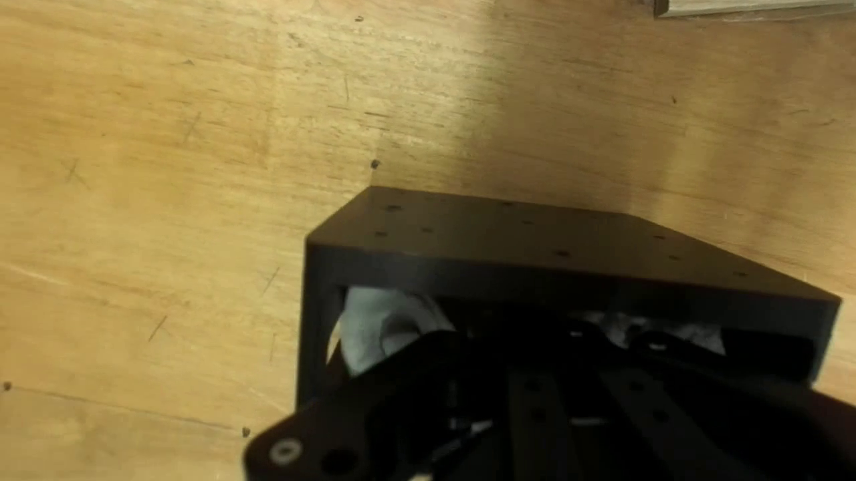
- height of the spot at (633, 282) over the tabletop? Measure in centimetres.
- 13.7 cm
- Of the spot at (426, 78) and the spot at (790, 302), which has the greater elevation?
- the spot at (790, 302)
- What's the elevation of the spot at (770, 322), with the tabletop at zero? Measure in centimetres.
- 13.7 cm
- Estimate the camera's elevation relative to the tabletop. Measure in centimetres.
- 24.9 cm
